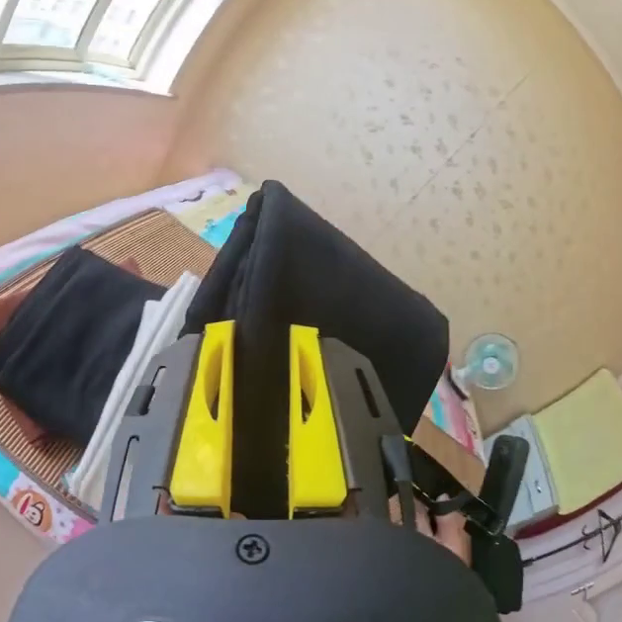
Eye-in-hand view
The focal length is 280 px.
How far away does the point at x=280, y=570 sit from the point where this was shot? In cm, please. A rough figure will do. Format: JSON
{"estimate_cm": 4}

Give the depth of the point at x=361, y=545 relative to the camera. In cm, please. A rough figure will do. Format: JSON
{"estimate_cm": 5}

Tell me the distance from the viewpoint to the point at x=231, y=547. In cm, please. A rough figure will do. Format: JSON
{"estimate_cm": 4}

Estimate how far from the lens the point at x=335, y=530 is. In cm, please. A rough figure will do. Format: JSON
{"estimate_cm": 5}

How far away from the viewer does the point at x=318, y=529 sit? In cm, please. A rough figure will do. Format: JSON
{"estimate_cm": 5}

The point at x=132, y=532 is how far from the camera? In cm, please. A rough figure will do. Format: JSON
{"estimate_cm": 4}

